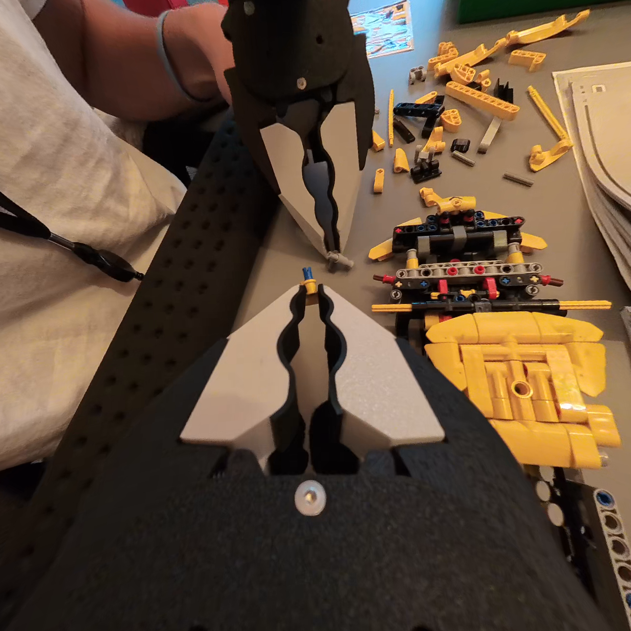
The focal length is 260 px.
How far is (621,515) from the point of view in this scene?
5.32 inches

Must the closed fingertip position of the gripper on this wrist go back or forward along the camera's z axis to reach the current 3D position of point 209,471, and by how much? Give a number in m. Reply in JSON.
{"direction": "back", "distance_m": 0.095}

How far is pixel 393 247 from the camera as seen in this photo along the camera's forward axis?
0.208 meters

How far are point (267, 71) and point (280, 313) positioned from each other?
0.154 metres

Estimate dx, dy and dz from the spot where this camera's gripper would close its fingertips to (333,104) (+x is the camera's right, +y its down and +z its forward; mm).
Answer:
(13, -126, 24)

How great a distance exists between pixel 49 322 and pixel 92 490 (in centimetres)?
23.3

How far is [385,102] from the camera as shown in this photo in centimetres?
29.6

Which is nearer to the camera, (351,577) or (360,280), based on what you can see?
(351,577)

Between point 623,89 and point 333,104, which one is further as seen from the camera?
point 623,89

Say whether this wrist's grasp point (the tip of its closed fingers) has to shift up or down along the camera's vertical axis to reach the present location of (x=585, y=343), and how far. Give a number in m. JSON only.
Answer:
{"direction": "down", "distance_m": 0.027}

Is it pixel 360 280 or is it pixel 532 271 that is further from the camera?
pixel 360 280

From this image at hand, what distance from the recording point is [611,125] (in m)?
0.220

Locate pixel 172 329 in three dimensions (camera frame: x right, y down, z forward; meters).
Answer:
(-0.114, 0.011, 0.210)

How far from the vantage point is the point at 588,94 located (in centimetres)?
23.8

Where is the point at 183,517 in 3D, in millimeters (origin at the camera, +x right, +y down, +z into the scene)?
(-23, 36, 47)

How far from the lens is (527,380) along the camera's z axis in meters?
0.113

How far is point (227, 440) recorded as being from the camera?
63 millimetres

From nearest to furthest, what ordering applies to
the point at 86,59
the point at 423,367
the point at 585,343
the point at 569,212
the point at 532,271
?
the point at 423,367 → the point at 585,343 → the point at 532,271 → the point at 569,212 → the point at 86,59

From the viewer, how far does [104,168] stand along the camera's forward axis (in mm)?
235

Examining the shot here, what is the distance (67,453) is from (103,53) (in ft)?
1.303

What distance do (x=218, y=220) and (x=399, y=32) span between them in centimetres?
35.3

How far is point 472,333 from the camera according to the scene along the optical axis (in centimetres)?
12.2

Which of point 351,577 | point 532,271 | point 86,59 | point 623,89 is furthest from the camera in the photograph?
point 86,59

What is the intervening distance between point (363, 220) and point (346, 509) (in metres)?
0.230

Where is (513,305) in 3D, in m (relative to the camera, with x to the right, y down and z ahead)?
(0.109, -0.006, 0.146)

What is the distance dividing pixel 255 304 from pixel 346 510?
195mm

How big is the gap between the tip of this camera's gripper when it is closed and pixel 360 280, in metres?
0.077
